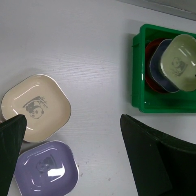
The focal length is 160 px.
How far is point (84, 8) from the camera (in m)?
0.443
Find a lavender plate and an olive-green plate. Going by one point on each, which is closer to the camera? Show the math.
Lavender plate: pixel (46, 167), depth: about 41.2 cm
Olive-green plate: pixel (183, 61), depth: about 46.6 cm
Comparison: 41.2 < 46.6
Closer to the camera: lavender plate
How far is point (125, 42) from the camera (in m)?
0.482
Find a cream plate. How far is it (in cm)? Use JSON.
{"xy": [36, 106], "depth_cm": 40.4}
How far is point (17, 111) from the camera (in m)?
0.390
